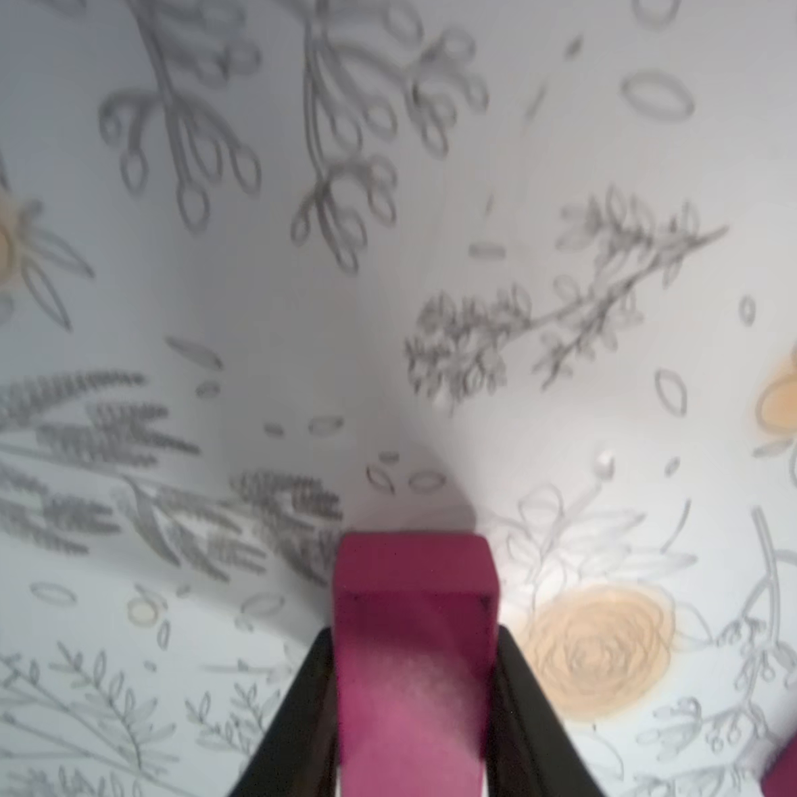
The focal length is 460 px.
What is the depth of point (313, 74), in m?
0.063
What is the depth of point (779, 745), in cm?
12.1
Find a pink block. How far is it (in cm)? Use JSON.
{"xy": [415, 584], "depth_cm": 7.5}
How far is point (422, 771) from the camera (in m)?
0.085
